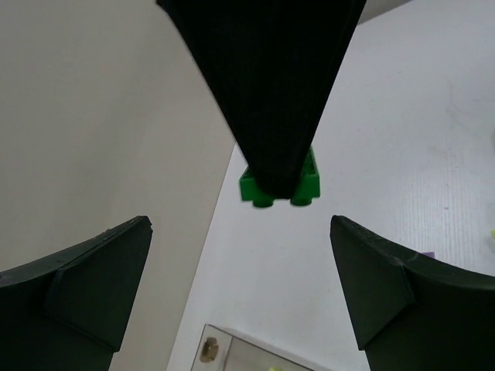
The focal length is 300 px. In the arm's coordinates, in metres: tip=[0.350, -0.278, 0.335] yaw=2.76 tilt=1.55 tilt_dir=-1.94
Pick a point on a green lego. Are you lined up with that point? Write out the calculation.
Green lego: pixel (308, 188)
Where the gripper would land if lowered straight down: (425, 332)
Offset right in the image ≈ 0.045 m, after correcting for the viewing angle (in raw pixels, the point is left of the landing spot)
Offset up in the image ≈ -0.007 m, after correcting for the viewing angle (in raw pixels, the point is above the landing spot)
Image right, in the arm's axes = (cos(yaw), sin(yaw)) = (cos(2.76), sin(2.76)) = (-0.928, 0.372)
Image up, in the arm's axes = (-sin(yaw), cos(yaw)) = (-0.372, -0.928)
Move = offset right × image right + offset up × image up = 0.045 × (-0.928, 0.372) + (-0.007) × (-0.372, -0.928) = (-0.039, 0.023) m
Target = tip + move = (0.350, -0.278) + (-0.039, 0.023) = (0.311, -0.255) m
Distance to move = √((-0.039)² + 0.023²) = 0.045 m
Lined up (within 0.02 m)? 0.045 ≥ 0.02, so no
